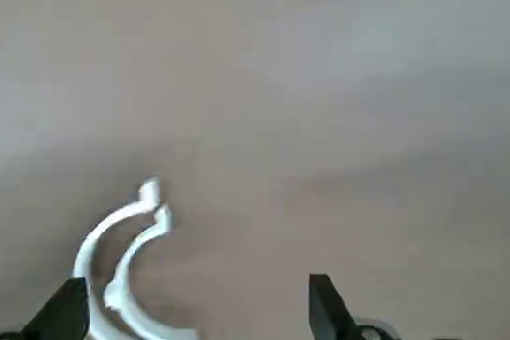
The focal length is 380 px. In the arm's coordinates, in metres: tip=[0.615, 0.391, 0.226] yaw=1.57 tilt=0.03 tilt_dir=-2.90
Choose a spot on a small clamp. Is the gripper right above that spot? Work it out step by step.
Small clamp: at (124, 272)
Where the gripper would land: (217, 182)
Gap right in the picture ~ -0.098 m
Gap up in the picture ~ -0.093 m
Picture right, in the arm's axes = (cos(yaw), sin(yaw)) = (cos(1.57), sin(1.57)) = (0.001, 1.000)
Picture up, in the arm's axes = (-sin(yaw), cos(yaw)) = (-1.000, 0.001)
Move = gap right * picture right + gap up * picture up = -0.098 * (0.001, 1.000) + (-0.093) * (-1.000, 0.001) = (0.093, -0.098) m
Goal = tip + move = (0.615, 0.391) + (0.093, -0.098) = (0.708, 0.293) m
Distance to move = sqrt(0.093**2 + (-0.098)**2) = 0.135 m
Lined up (within 0.02 m)? 0.135 >= 0.02, so no
